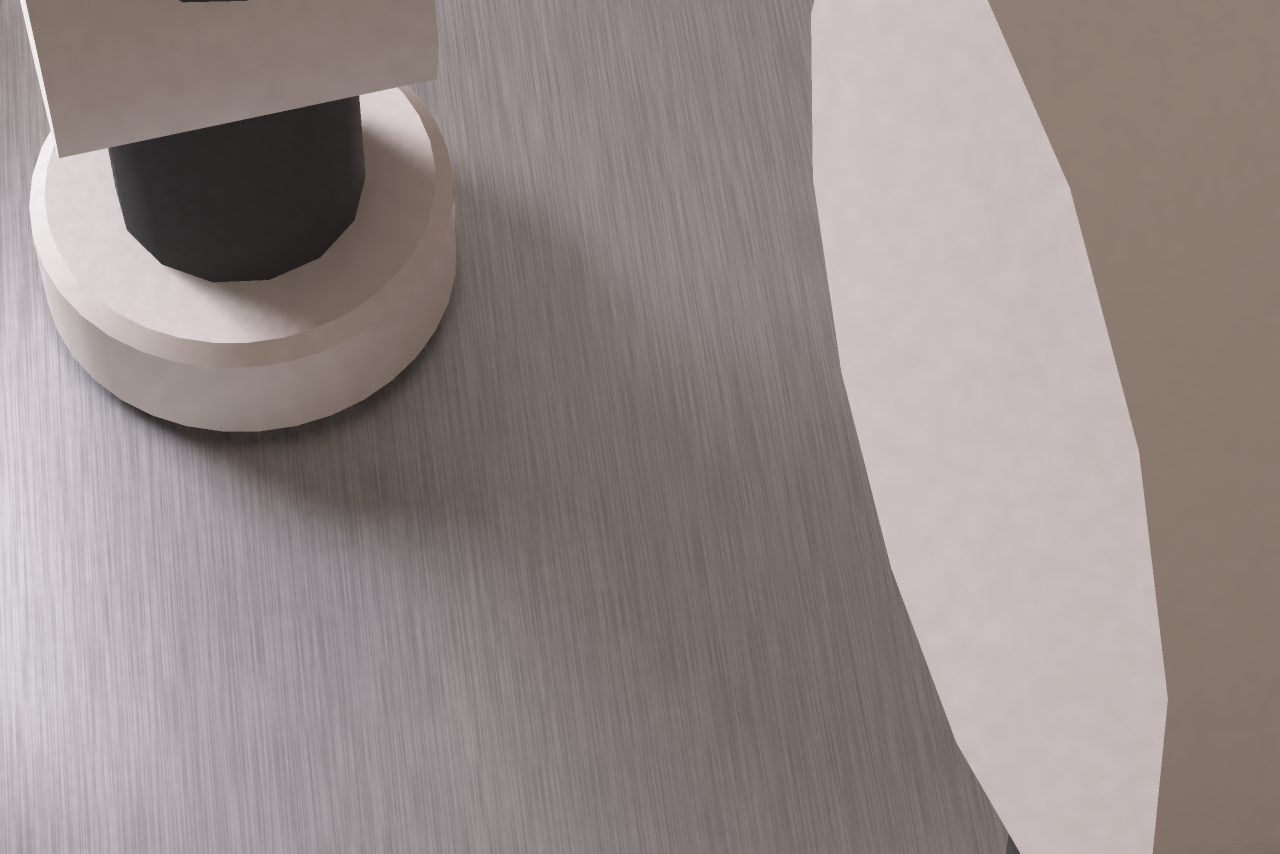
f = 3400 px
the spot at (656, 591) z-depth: 0.774m.
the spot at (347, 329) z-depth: 0.771m.
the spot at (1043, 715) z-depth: 0.243m.
